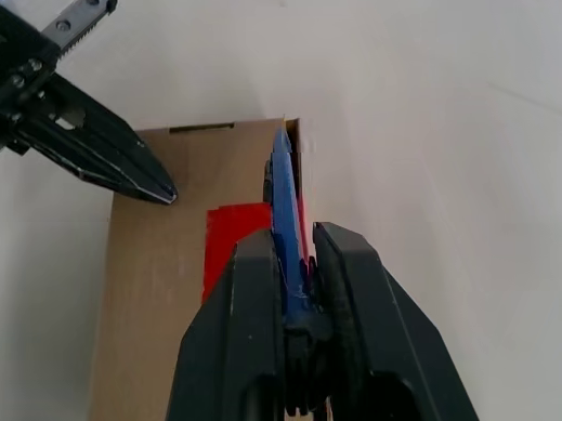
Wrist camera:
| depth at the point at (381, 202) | 26.1 cm |
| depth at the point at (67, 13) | 18.3 cm |
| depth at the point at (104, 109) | 19.1 cm |
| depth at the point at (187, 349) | 6.1 cm |
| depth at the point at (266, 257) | 7.5 cm |
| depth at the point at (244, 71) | 31.2 cm |
